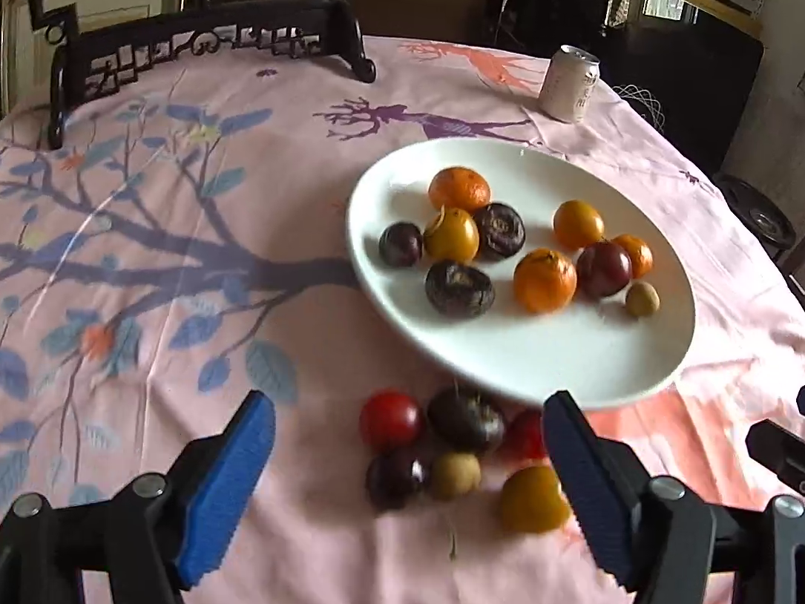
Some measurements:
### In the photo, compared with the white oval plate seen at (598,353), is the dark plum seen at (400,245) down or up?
Up

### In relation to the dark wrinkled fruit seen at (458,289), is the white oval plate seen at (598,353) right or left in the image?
Right

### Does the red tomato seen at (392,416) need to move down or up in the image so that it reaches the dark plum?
Up

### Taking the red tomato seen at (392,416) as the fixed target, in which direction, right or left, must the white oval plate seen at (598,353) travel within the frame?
Left

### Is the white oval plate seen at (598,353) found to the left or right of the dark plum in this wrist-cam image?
Right

